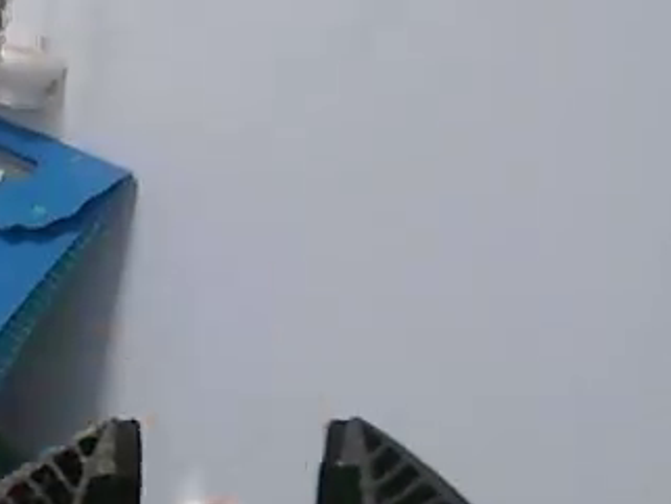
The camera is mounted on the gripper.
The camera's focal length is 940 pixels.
Give the depth of point (425, 440) relative to the camera. [mm] Answer in JSON.
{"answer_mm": 465}
Point (623, 404) or point (379, 469), farther from camera? Answer in JSON.
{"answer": "point (623, 404)"}
What is the distance between the camera and point (496, 463)? [mm] Answer in JSON.
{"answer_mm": 447}
Find which of point (458, 293) and point (164, 473) lies farther from the camera. Answer in JSON.
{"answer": "point (164, 473)"}
How far into the scene is point (350, 130), counting from the camera? [mm] Answer in JSON.
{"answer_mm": 480}
How far is point (425, 440) away from point (458, 293)? [mm] Answer in JSON.
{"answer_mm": 74}
